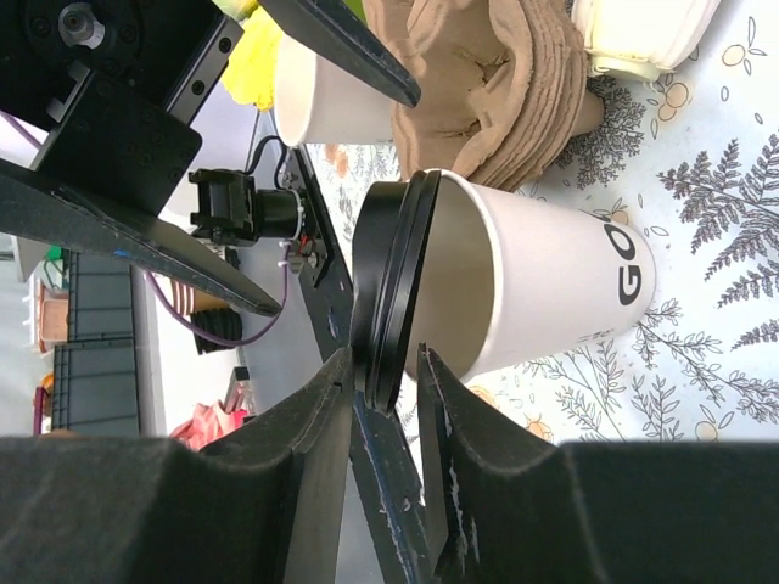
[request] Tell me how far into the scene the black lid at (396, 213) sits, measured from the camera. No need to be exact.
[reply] About 15 centimeters
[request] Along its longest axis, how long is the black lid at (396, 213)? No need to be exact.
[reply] About 7 centimeters
